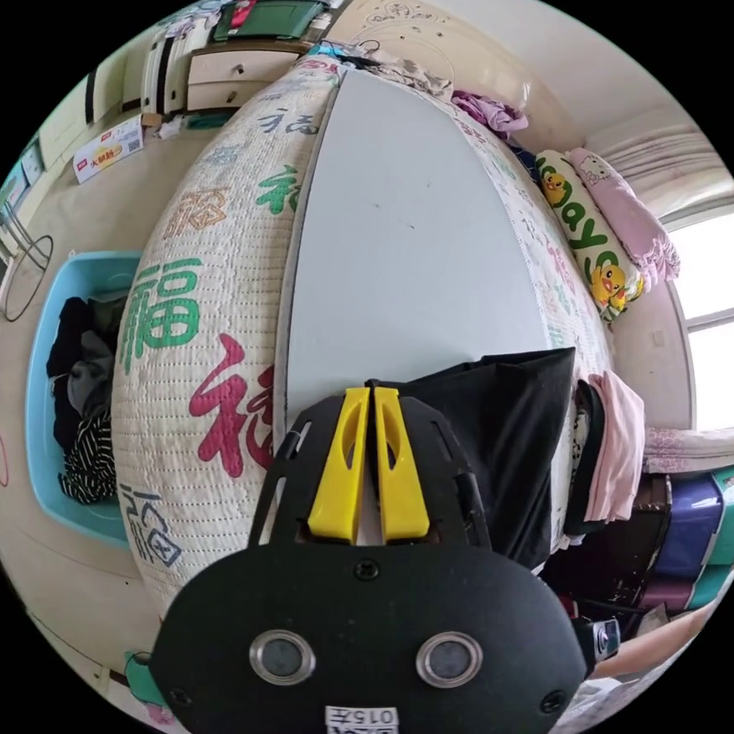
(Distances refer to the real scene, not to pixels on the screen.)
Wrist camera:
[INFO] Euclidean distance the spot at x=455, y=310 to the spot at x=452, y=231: 16 cm
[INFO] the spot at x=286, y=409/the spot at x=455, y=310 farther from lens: the spot at x=455, y=310
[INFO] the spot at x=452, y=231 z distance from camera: 34 cm
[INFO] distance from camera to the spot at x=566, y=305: 57 cm
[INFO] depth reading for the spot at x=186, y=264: 19 cm
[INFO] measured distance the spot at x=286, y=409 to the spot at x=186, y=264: 18 cm
